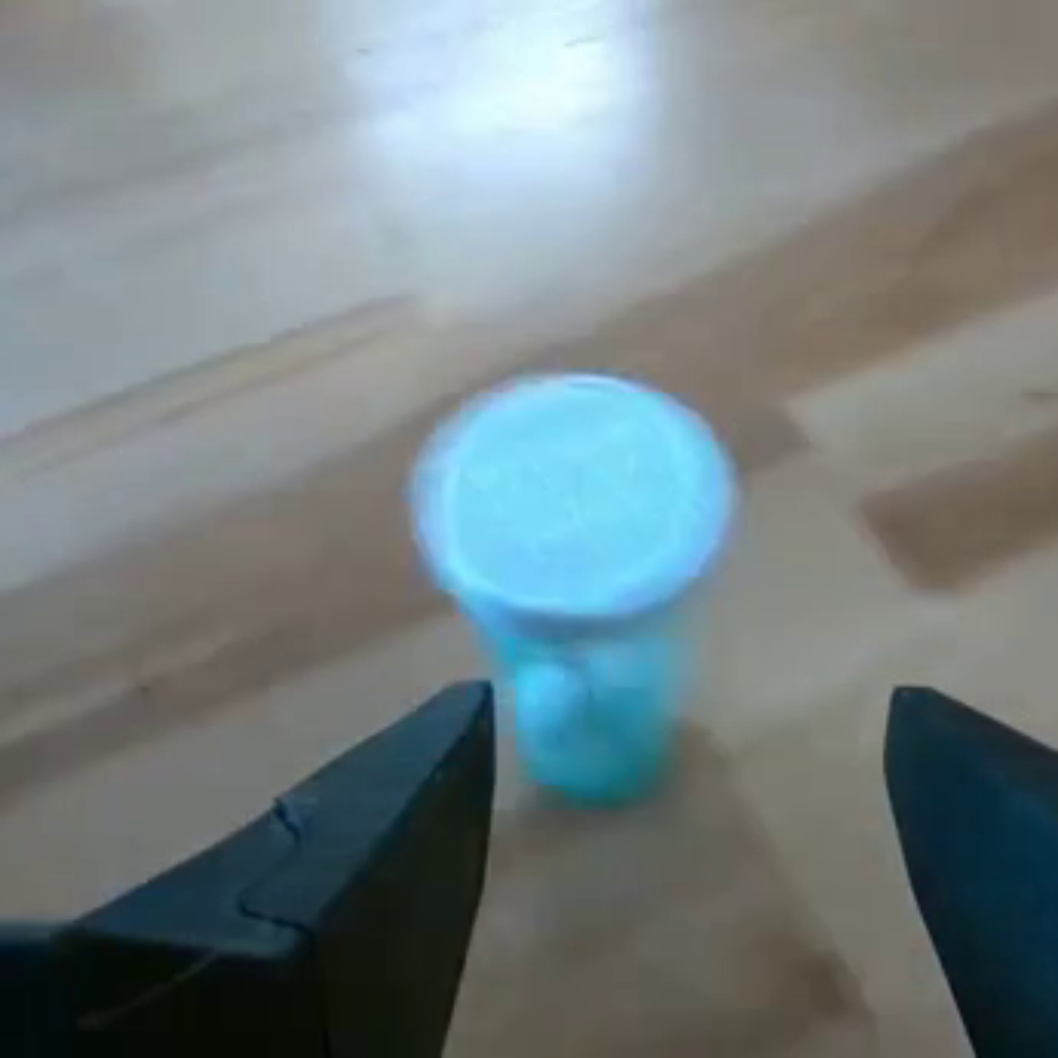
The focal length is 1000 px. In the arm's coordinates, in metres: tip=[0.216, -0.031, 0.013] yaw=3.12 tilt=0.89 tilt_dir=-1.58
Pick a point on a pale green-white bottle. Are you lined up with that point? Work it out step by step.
Pale green-white bottle: pixel (571, 584)
Spot straight below the gripper: (696, 823)
Gap right in the image: about -0.014 m
Gap up in the image: about 0.006 m
Image right, in the arm's axes = (cos(yaw), sin(yaw)) = (cos(3.12), sin(3.12)) = (-1.000, 0.022)
Image up, in the arm's axes = (-sin(yaw), cos(yaw)) = (-0.022, -1.000)
Move = gap right * image right + gap up * image up = -0.014 * (-1.000, 0.022) + 0.006 * (-0.022, -1.000) = (0.014, -0.006) m
Goal = tip + move = (0.216, -0.031) + (0.014, -0.006) = (0.230, -0.037) m
Length of the move = sqrt(0.014^2 + (-0.006)^2) = 0.015 m
Lined up (within 0.02 m)? 0.015 < 0.02, so yes
